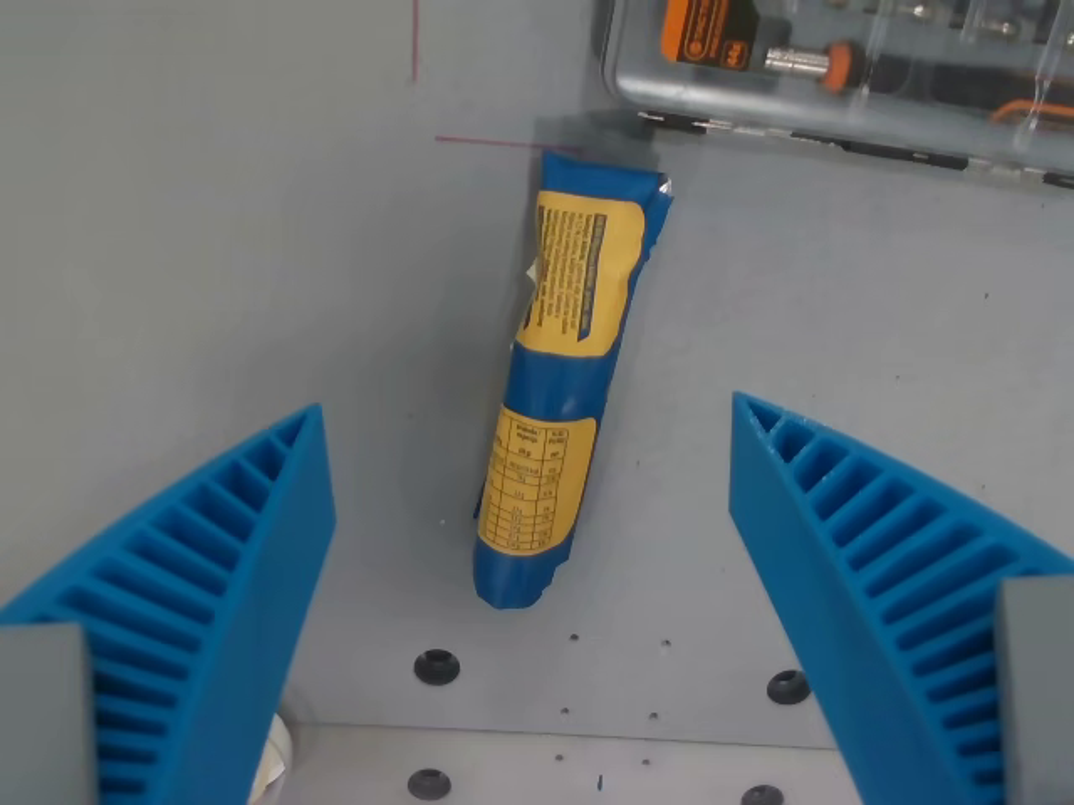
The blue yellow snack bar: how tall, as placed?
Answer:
3.6 cm
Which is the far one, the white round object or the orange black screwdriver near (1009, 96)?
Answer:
the white round object
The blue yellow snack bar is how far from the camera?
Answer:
29.6 cm
